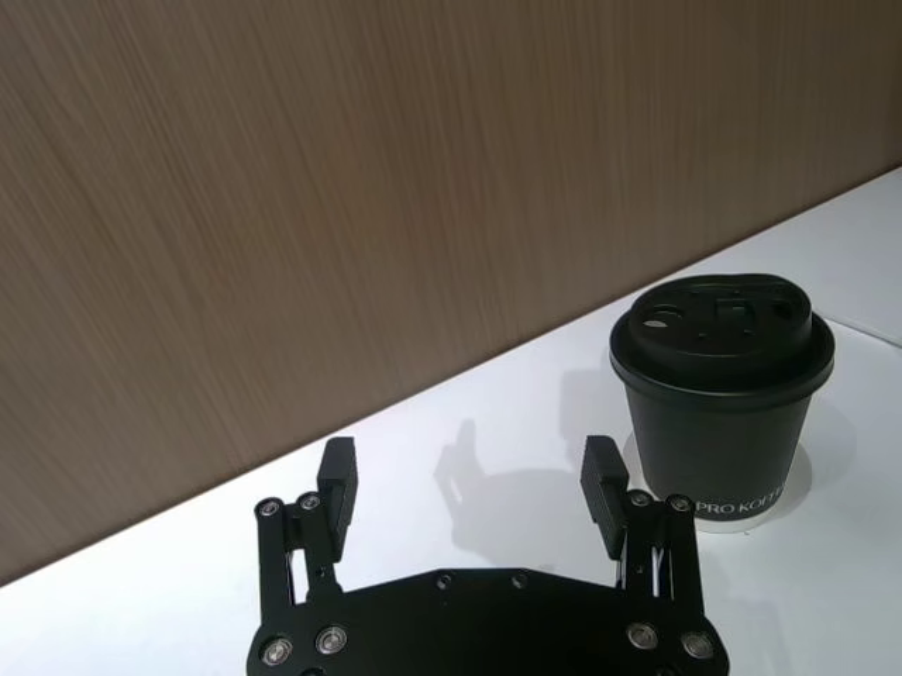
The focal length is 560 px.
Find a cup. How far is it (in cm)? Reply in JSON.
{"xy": [720, 396], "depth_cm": 20.4}
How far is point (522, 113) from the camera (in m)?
0.381
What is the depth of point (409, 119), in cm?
34.8
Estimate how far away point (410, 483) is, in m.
0.340
